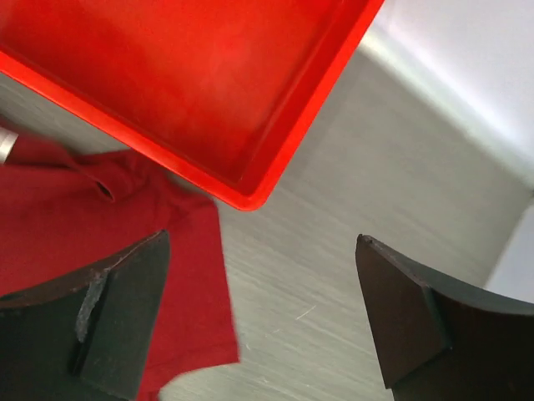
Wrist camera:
Question: Relative to the gripper, how far over to the left or right is the cloth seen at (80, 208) (cm)? Answer in a sentence.
Answer: Centering the tool tip on the cloth calls for a sideways translation of 18.5 cm to the left.

Question: Please estimate how far the cloth lies ahead of the gripper tips along its pointing axis. Measure in cm. Answer in a sentence.
Answer: Looking down the gripper's axis, the fingertips are behind the cloth by 11.9 cm.

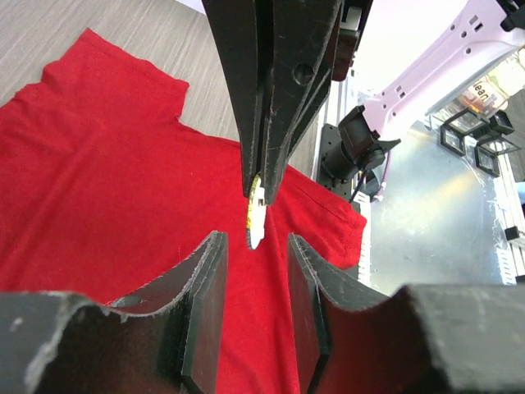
Question: Relative to the gripper, how far over to the left or right is the cloth seen at (113, 189) (cm)? Answer in a sentence.
Answer: Centering the tool tip on the cloth seen at (113, 189) calls for a sideways translation of 19.7 cm to the left.

Question: Please estimate how far the cloth seen at (113, 189) lies ahead of the gripper tips along its pointing axis. Measure in cm. Answer in a sentence.
Answer: Looking down the gripper's axis, the fingertips are behind the cloth seen at (113, 189) by 20.7 cm.

